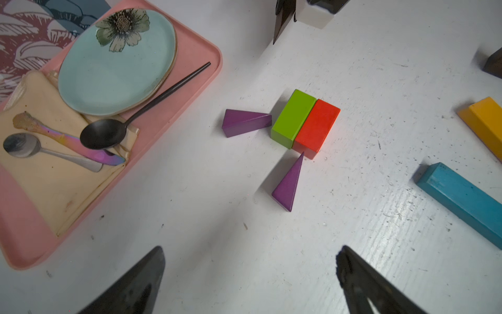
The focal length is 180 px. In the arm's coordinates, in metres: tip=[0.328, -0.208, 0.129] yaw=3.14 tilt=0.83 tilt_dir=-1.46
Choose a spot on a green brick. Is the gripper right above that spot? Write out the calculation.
Green brick: pixel (290, 121)
Spot straight below the gripper: (262, 237)
Error right in the image ≈ 0.039 m
Error up in the image ≈ 0.120 m
Image right, in the arm's axes = (cos(yaw), sin(yaw)) = (cos(3.14), sin(3.14)) = (-1.000, 0.002)
Image up, in the arm's axes = (-sin(yaw), cos(yaw)) = (-0.002, -1.000)
Move = error right × image right + error up × image up = 0.039 × (-1.000, 0.002) + 0.120 × (-0.002, -1.000) = (-0.039, -0.120) m
New position = tip + move = (0.328, -0.208) + (-0.039, -0.120) = (0.289, -0.328) m
Distance to move = √((-0.039)² + (-0.120)²) = 0.126 m
Lined up (within 0.02 m)? 0.126 ≥ 0.02, so no
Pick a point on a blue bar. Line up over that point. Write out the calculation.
Blue bar: pixel (455, 195)
Spot straight below the gripper: (262, 237)
Error right in the image ≈ 0.201 m
Error up in the image ≈ 0.038 m
Image right, in the arm's axes = (cos(yaw), sin(yaw)) = (cos(3.14), sin(3.14)) = (-1.000, 0.002)
Image up, in the arm's axes = (-sin(yaw), cos(yaw)) = (-0.002, -1.000)
Move = error right × image right + error up × image up = 0.201 × (-1.000, 0.002) + 0.038 × (-0.002, -1.000) = (-0.201, -0.038) m
New position = tip + move = (0.328, -0.208) + (-0.201, -0.038) = (0.127, -0.246) m
Distance to move = √((-0.201)² + (-0.038)²) = 0.205 m
Lined up already (within 0.02 m)? 0.205 ≥ 0.02, so no
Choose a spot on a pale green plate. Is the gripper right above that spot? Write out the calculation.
Pale green plate: pixel (108, 81)
Spot straight below the gripper: (262, 237)
Error right in the image ≈ -0.242 m
Error up in the image ≈ 0.219 m
Image right, in the arm's axes = (cos(yaw), sin(yaw)) = (cos(3.14), sin(3.14)) = (-1.000, 0.002)
Image up, in the arm's axes = (-sin(yaw), cos(yaw)) = (-0.002, -1.000)
Move = error right × image right + error up × image up = -0.242 × (-1.000, 0.002) + 0.219 × (-0.002, -1.000) = (0.242, -0.219) m
New position = tip + move = (0.328, -0.208) + (0.242, -0.219) = (0.570, -0.427) m
Distance to move = √(0.242² + (-0.219)²) = 0.326 m
Lined up (within 0.02 m)? 0.326 ≥ 0.02, so no
